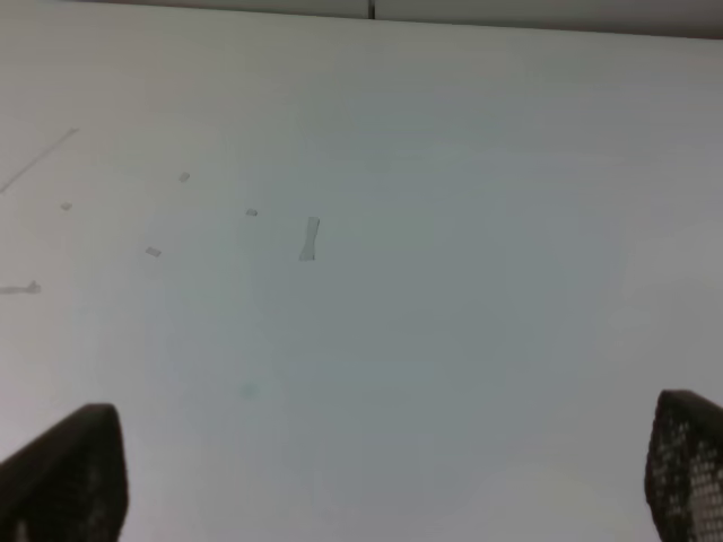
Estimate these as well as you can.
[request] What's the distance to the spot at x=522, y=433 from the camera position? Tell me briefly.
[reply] 39.3 cm.
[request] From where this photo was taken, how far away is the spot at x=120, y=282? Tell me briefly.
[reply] Depth: 46.0 cm.
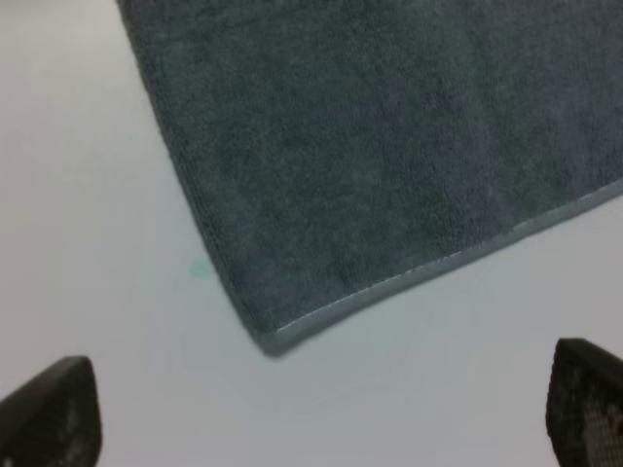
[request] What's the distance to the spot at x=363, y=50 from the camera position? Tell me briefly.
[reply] 29.1 cm.
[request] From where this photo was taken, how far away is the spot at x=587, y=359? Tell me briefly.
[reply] Depth: 9.9 cm.
